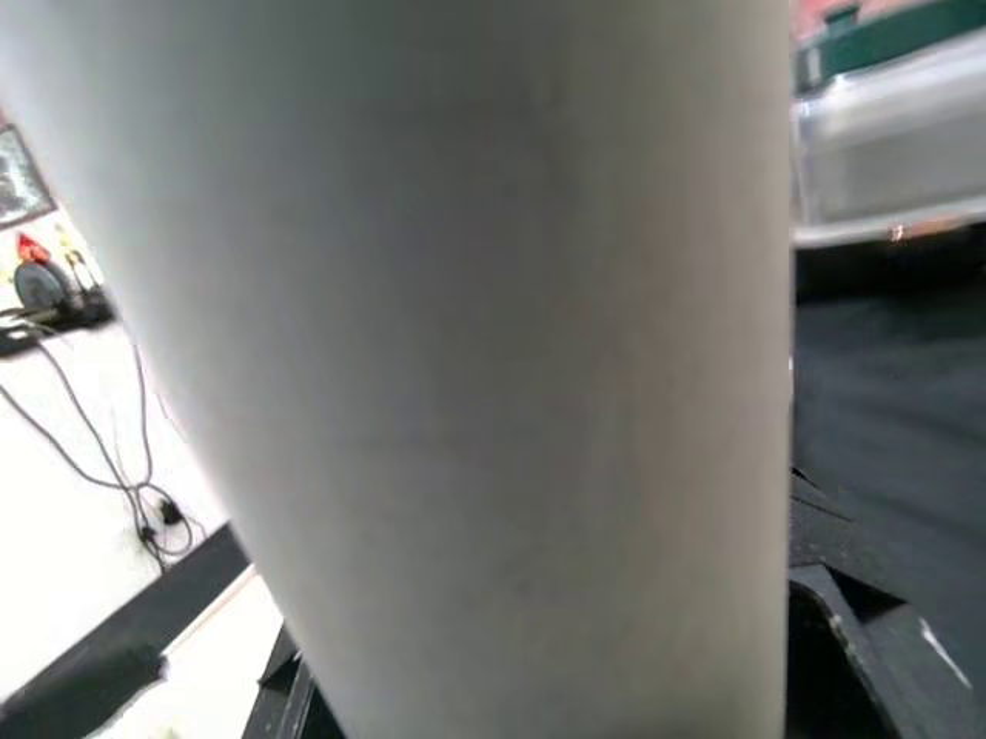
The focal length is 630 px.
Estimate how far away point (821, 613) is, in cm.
6.3
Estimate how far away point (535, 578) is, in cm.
5.5
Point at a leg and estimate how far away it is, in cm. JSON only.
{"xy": [509, 354], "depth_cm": 4.7}
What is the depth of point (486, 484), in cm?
5.1
